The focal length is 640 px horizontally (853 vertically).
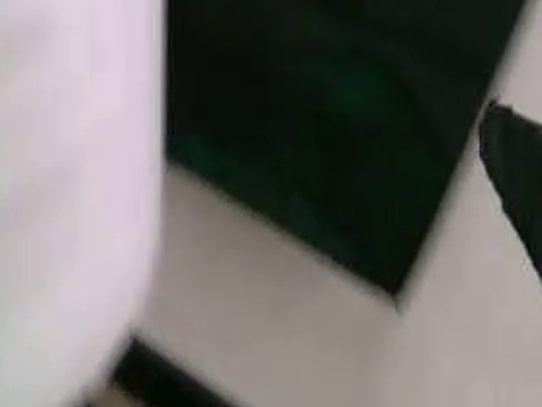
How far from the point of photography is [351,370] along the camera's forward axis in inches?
19.51

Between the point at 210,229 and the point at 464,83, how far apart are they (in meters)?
0.195

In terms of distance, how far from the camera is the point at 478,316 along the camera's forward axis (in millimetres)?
452

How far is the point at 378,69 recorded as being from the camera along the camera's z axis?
38.5 centimetres

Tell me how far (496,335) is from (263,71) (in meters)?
0.198

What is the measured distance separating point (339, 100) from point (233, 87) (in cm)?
6.5

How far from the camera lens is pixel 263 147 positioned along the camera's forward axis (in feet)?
1.376

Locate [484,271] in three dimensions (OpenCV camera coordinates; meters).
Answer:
(0.129, 0.030, 0.438)

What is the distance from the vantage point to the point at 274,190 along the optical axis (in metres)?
0.430

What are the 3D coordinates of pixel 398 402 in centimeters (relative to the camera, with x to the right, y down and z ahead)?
(8.6, 10.4, 49.5)

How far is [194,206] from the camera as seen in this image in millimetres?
476

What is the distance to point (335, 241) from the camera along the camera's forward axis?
43.3cm

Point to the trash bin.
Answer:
(47, 126)

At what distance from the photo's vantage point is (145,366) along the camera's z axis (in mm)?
555

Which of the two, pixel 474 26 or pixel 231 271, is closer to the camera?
pixel 474 26

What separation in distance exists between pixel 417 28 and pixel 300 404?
0.818 feet
